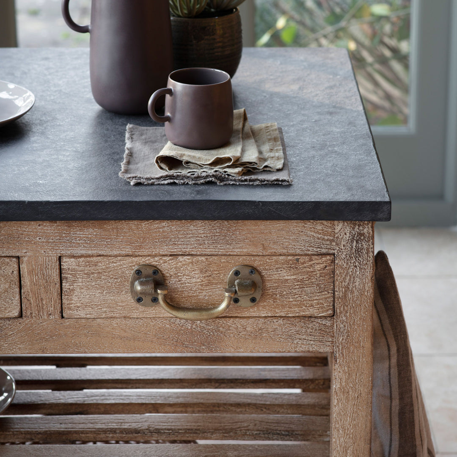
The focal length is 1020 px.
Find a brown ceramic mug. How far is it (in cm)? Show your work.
Pixel: (196, 108)
Edge pixels: (189, 68), (203, 148)
Apparent span = √((203 − 189)² + (148 − 68)²) = 81 px
Actual span ≈ 9.4 cm
Depth = focal length × actual span ÷ apparent span = 1020 × 9.4 ÷ 81 = 118.4 cm
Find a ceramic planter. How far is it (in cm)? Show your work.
Pixel: (207, 41)
Edge pixels: (173, 43), (241, 40)
Apparent span = √((241 − 173)² + (43 − 40)²) = 68 px
Actual span ≈ 9.2 cm
Depth = focal length × actual span ÷ apparent span = 1020 × 9.2 ÷ 68 = 138.0 cm
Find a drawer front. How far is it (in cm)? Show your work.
Pixel: (198, 284)
Edge pixels: (62, 286), (333, 284)
Apparent span = √((333 − 62)² + (286 − 284)²) = 271 px
Actual span ≈ 30.4 cm
Depth = focal length × actual span ÷ apparent span = 1020 × 30.4 ÷ 271 = 114.4 cm
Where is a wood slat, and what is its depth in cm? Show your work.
Pixel: (167, 404)
Edge pixels: (12, 404), (327, 404)
Apparent span = 327 − 12 = 315 px
Actual span ≈ 46.6 cm
Depth = focal length × actual span ÷ apparent span = 1020 × 46.6 ÷ 315 = 150.9 cm
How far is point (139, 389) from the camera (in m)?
1.528
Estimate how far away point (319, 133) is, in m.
1.264
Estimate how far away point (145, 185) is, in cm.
112.8
